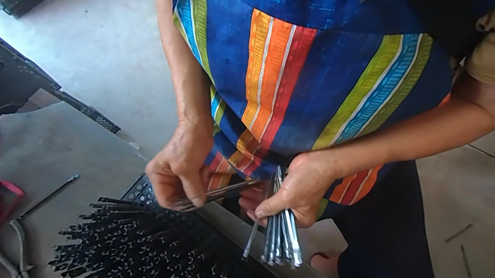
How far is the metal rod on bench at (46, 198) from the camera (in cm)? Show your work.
Edges: (17, 220), (78, 174)
Real span ≈ 14.7 cm
Span in the image = sqrt((78 - 17)^2 + (220 - 174)^2) = 76 px
Focal length ≈ 220 px
Distance = focal length * real span / span in the image = 220 * 14.7 / 76 = 42.6 cm
